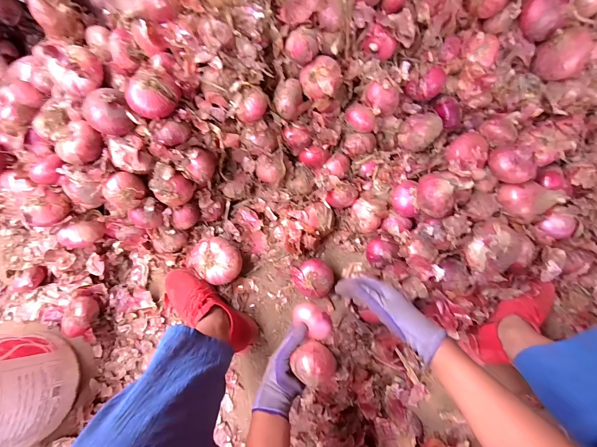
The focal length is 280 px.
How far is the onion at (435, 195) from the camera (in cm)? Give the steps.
Endpoints: (435, 173), (435, 218)
Real span ≈ 8.8 cm
Span in pixels = 218 - 173 = 45 px
Distance = focal length * real span / span in pixels = 280 * 8.8 / 45 = 54.8 cm
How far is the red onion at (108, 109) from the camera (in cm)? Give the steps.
Endpoints: (81, 110), (128, 110)
Real span ≈ 8.5 cm
Span in pixels = 128 - 81 = 47 px
Distance = focal length * real span / span in pixels = 280 * 8.5 / 47 = 50.6 cm
